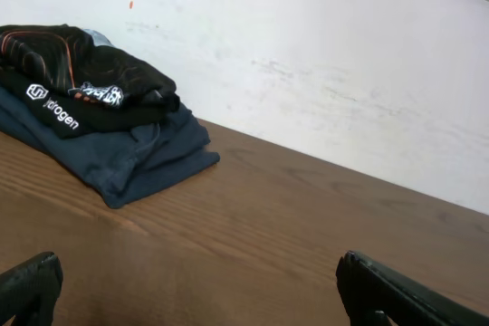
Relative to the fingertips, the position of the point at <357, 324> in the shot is lower.
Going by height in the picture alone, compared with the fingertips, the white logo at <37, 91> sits higher.
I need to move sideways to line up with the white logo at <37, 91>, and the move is 19.2 cm to the left.
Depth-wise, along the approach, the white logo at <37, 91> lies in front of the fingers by 27.2 cm.
